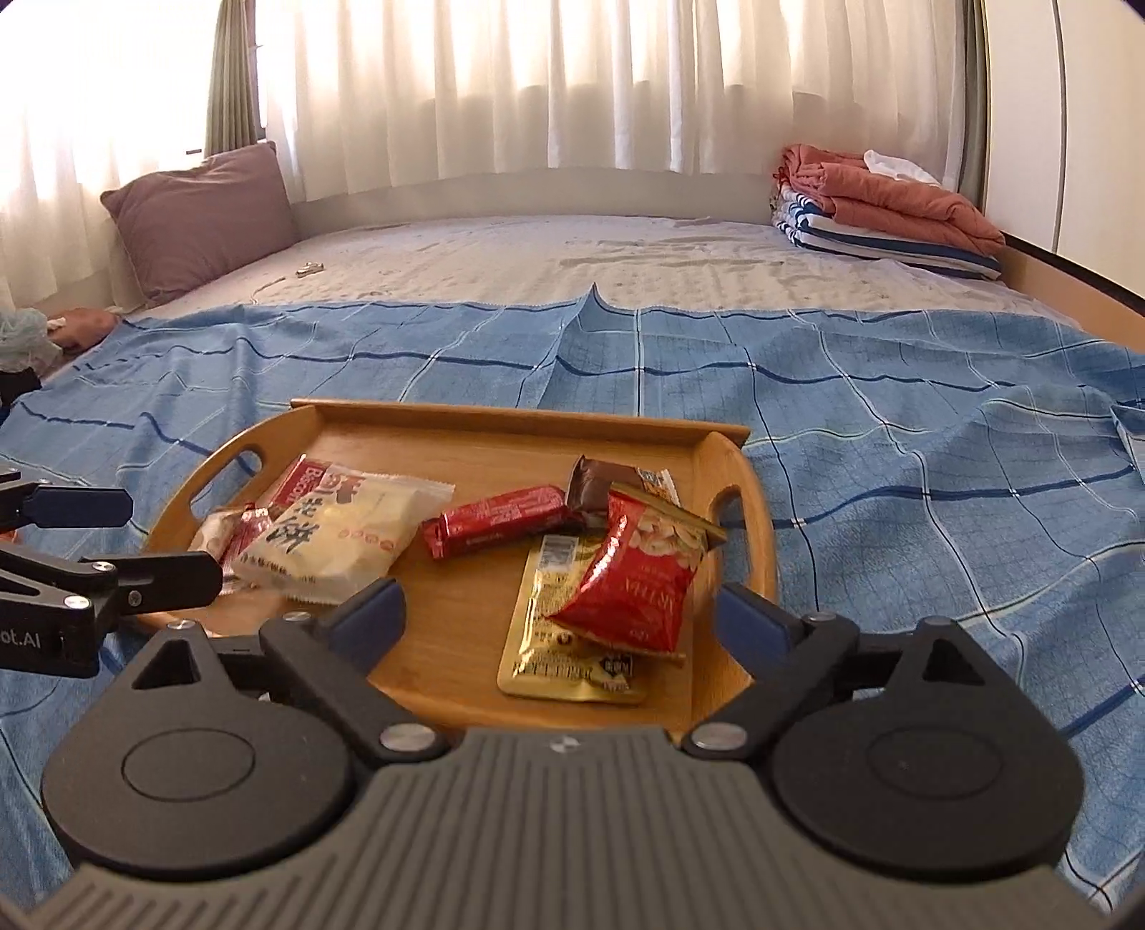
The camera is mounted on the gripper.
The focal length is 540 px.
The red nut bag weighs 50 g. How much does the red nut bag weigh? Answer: 50 g
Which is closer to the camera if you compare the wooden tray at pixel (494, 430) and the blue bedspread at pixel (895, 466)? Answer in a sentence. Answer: Comparing how far the wooden tray at pixel (494, 430) and the blue bedspread at pixel (895, 466) are from the camera, the nearer is the blue bedspread.
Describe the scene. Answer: A wooden tray holding several packaged snacks sits on a blue checked cloth, with dark gripper fingers in the foreground. Behind it is a pale sheeted surface with a mauve pillow on the left and folded bedding on the right. Light comes through pale curtains.
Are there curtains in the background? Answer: Yes, pale curtains hang along the back.
